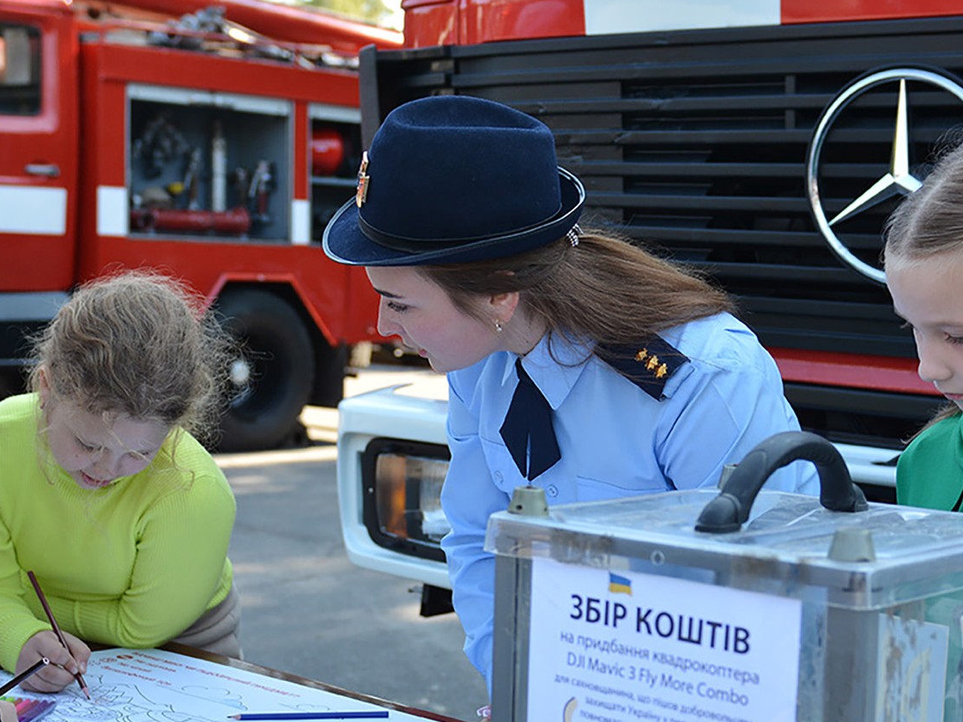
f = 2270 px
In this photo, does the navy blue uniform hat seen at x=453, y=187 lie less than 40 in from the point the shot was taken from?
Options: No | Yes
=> No
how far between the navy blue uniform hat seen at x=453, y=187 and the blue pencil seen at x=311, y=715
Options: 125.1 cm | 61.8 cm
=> 61.8 cm
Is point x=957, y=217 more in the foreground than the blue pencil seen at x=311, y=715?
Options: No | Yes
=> Yes
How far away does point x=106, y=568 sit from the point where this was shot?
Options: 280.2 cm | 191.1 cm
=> 280.2 cm
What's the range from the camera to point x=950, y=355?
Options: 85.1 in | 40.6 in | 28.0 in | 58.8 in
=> 85.1 in
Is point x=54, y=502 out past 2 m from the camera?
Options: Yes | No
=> Yes
